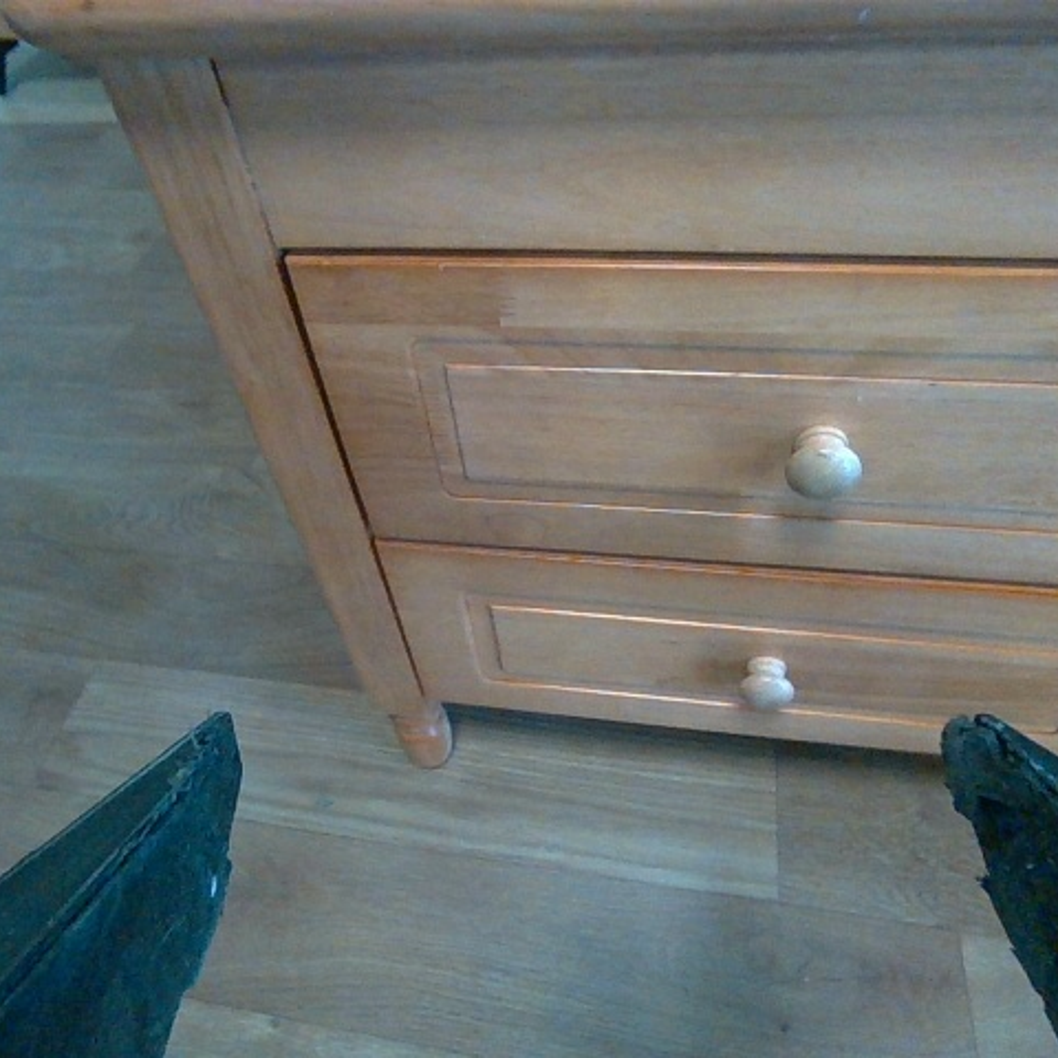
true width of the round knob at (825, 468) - 2.3 centimeters.
